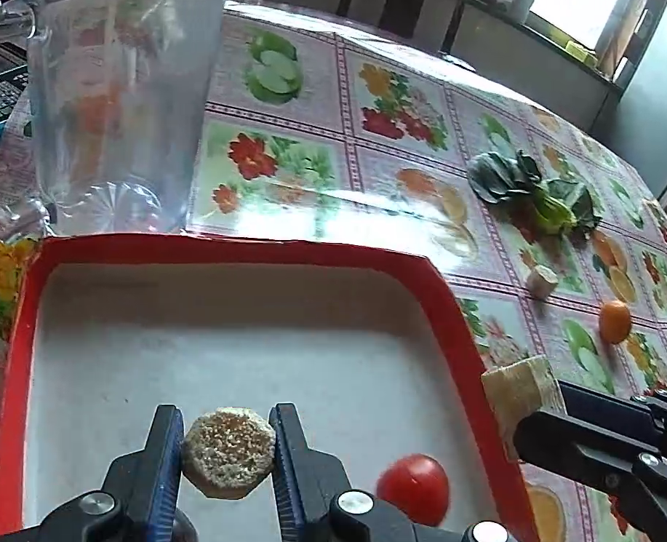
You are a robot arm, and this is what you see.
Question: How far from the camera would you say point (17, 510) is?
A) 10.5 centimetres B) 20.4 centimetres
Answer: A)

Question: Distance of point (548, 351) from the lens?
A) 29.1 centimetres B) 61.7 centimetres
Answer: A)

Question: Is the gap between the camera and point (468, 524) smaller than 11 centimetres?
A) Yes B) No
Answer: B)

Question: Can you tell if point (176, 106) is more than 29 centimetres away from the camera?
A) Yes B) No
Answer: B)

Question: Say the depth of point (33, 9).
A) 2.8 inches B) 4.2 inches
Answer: B)

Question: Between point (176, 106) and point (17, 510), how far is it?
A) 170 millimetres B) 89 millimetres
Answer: A)

